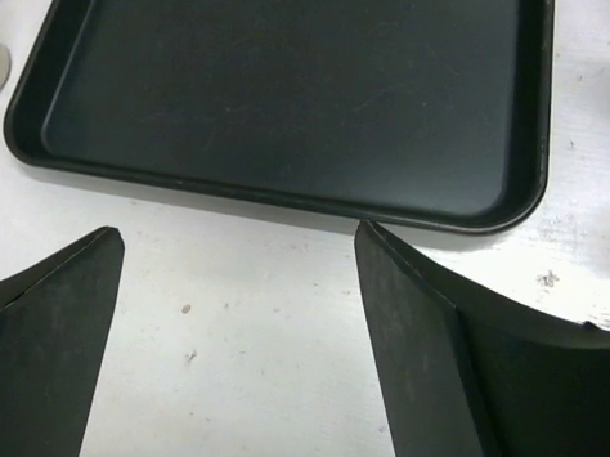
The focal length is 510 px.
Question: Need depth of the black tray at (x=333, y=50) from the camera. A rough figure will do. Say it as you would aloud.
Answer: Thirty-four centimetres

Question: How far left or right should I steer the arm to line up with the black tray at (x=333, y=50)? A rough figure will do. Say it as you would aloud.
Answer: Six centimetres right

